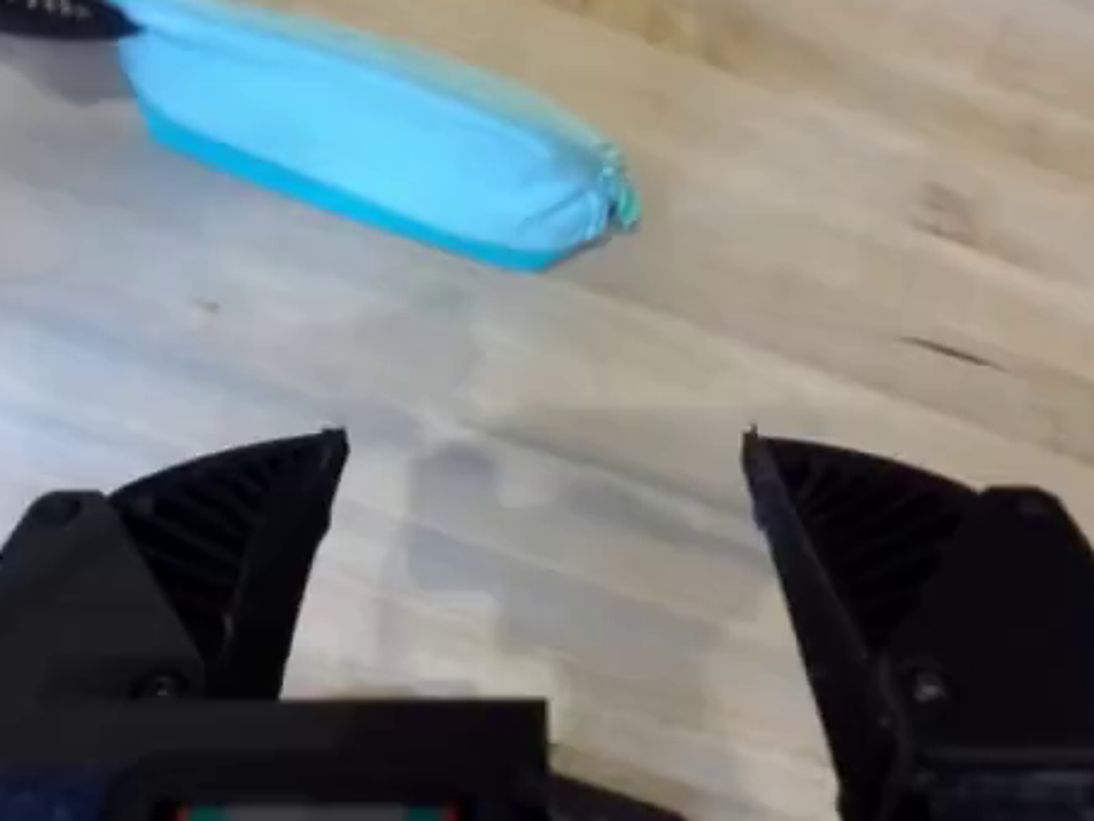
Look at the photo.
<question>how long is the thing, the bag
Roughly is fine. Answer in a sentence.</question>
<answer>Physically, the bag is about 0.25 metres in length.</answer>
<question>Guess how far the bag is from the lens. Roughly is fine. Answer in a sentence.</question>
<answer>The picture puts the bag at a depth of 0.38 metres.</answer>
